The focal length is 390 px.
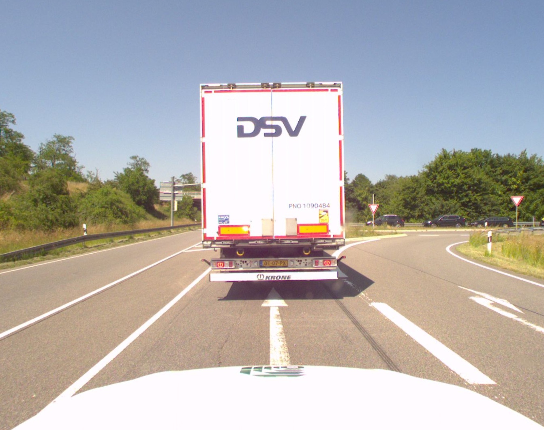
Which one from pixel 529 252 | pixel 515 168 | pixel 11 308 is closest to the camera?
pixel 11 308

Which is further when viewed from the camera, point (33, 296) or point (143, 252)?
point (143, 252)

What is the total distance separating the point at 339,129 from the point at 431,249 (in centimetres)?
1401

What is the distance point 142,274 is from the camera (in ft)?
35.4

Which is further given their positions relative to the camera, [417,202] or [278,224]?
[417,202]

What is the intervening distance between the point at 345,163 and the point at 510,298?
387 cm

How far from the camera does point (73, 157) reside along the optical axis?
7684cm

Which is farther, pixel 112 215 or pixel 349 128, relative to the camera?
pixel 112 215

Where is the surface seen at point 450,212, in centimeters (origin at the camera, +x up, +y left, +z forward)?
(35, -2270, 5058)

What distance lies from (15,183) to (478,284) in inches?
1294

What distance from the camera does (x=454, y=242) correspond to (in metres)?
24.8

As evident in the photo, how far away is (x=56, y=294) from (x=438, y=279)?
8624 mm

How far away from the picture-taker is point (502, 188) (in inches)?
2061

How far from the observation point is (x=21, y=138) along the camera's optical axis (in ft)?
209

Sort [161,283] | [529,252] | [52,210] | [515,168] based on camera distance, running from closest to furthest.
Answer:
[161,283] < [529,252] < [52,210] < [515,168]

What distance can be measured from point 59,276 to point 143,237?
1929 centimetres

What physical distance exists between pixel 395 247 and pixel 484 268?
26.2ft

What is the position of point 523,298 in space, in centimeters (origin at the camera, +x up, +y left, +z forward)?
(-151, -461, 727)

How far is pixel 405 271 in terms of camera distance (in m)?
10.9

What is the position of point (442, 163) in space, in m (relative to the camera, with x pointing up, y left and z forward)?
(6.72, -22.72, 52.83)

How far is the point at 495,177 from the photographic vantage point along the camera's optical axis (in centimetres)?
5337

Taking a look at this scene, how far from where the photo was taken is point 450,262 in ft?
44.5

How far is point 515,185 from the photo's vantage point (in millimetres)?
50576
